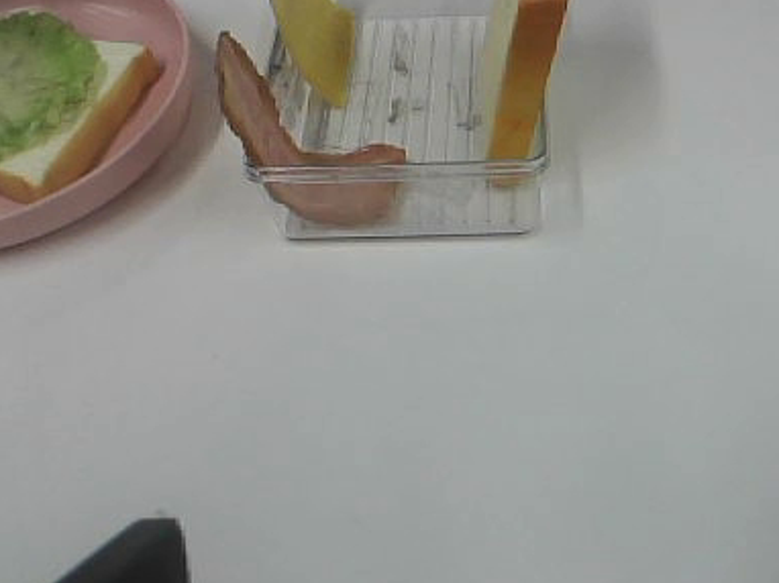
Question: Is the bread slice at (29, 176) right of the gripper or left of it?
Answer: left

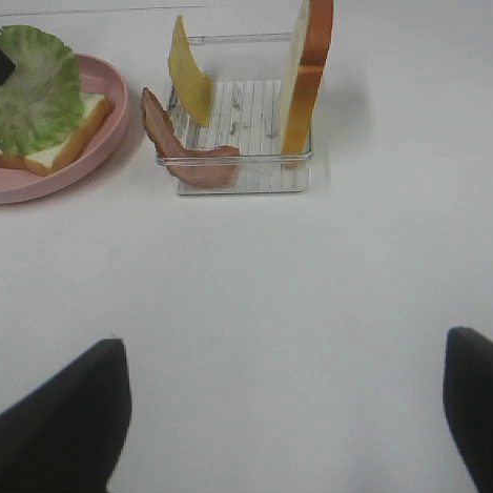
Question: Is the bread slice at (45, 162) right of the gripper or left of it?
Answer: left

